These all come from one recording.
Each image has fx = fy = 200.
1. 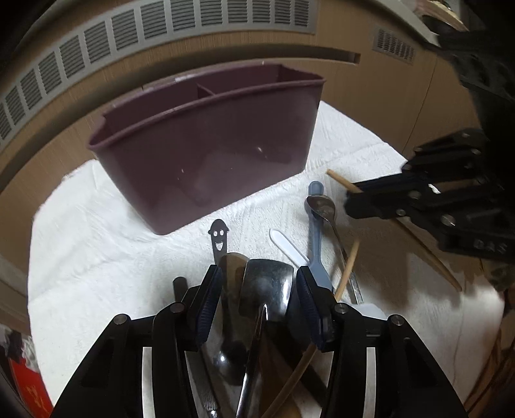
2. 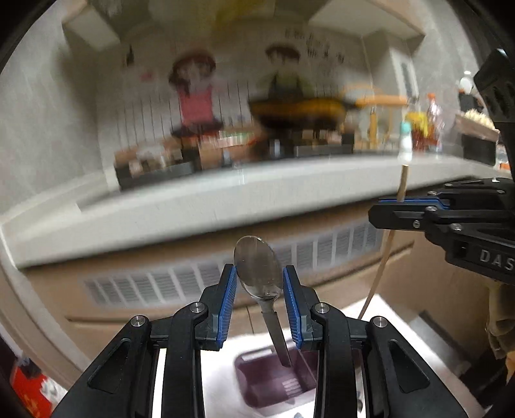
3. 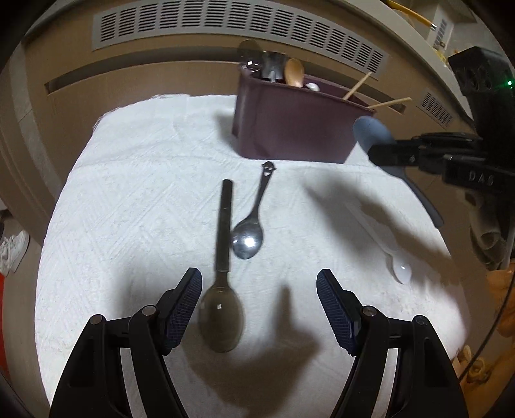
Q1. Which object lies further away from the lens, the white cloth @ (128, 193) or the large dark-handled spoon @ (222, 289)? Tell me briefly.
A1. Looks like the white cloth.

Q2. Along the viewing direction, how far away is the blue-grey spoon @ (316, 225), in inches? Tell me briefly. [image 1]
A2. Approximately 6.4 inches.

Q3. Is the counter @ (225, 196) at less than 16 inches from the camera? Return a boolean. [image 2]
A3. True

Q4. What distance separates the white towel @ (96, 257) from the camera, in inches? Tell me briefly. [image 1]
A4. 5.7 inches.

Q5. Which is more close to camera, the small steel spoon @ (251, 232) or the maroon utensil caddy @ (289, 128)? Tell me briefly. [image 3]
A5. I'd say the small steel spoon.

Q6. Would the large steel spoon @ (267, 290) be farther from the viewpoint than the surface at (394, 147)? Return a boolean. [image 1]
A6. False

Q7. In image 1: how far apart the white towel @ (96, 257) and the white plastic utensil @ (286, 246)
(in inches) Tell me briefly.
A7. It comes to 7.2 inches.

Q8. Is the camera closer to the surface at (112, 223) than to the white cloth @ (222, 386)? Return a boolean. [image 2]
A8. True

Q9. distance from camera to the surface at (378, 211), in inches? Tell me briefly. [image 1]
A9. That's 3.9 inches.

